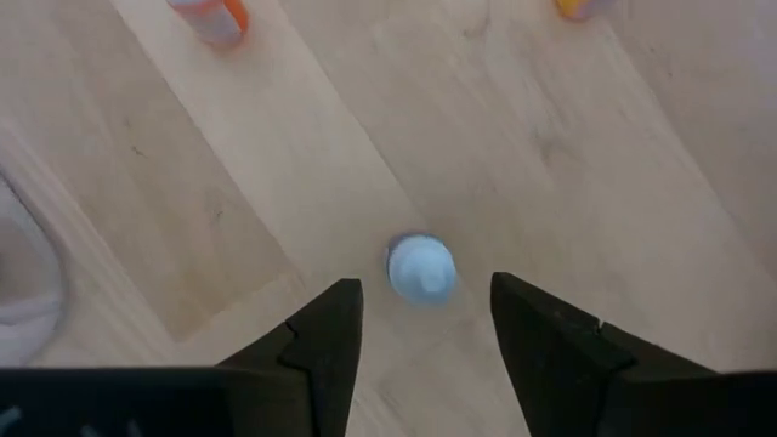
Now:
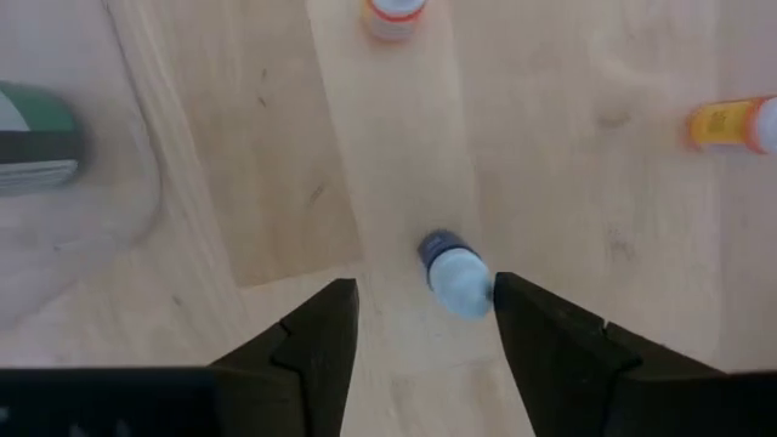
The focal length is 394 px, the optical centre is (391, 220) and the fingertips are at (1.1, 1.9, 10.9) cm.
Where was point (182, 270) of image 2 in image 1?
[114, 344]
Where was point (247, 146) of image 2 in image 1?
[137, 199]
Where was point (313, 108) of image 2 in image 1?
[186, 136]
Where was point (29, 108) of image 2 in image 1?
out of view
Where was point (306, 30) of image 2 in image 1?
[146, 60]
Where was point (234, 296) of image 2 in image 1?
[175, 351]
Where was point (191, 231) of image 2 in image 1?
[109, 301]
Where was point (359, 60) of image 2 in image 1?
[214, 75]
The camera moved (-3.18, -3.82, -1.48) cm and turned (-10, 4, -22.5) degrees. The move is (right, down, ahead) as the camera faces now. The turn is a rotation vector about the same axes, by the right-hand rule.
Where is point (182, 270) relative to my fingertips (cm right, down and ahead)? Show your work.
Match in image 1: (114, 344)
Lens distortion: small
Without the rotation = (114, 344) rotated by (10, -4, 22.5) degrees = (61, 154)
Disparity in x = 61 - 182 = -121 px
Pixels from centre = 61 - 391 = -330 px
Depth = (focal length × move right - pixels from centre × move ahead) / disparity = (394 × (-3.18) - (-330) × (-1.48)) / (-121) = (-1252.92 - 488.4) / (-121) = -1741.32 / (-121) = 14.4 cm
Right of the camera = (x - centre x) × depth / focal length = (182 - 391) × 14.4 / 394 = -7.6 cm
Down from the camera = (y - centre y) × depth / focal length = (270 - 220) × 14.4 / 394 = 1.8 cm
Offset = (right, down, depth) - fingertips = (-7.6, 1.8, 14.4) - (1.1, 1.9, 10.9) = (-8.7, -0.1, 3.5) cm
Is that point where the fingertips would close? no
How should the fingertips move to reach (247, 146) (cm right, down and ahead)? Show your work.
Match in image 1: (137, 199)
Lens distortion: small
Without the rotation = (137, 199) rotated by (10, -4, 22.5) degrees = (128, 15)
Disparity in y = 15 - 146 = -131 px
Pixels from centre = 15 - 220 = -205 px
Depth = (focal length × move down - pixels from centre × move ahead) / disparity = (394 × (-3.82) - (-205) × (-1.48)) / (-131) = (-1505.08 - 303.4) / (-131) = -1808.48 / (-131) = 13.8 cm
Right of the camera = (x - centre x) × depth / focal length = (247 - 391) × 13.8 / 394 = -5.0 cm
Down from the camera = (y - centre y) × depth / focal length = (146 - 220) × 13.8 / 394 = -2.6 cm
Offset = (right, down, depth) - fingertips = (-5.0, -2.6, 13.8) - (1.1, 1.9, 10.9) = (-6.1, -4.5, 2.9) cm
Is that point where the fingertips would close? no
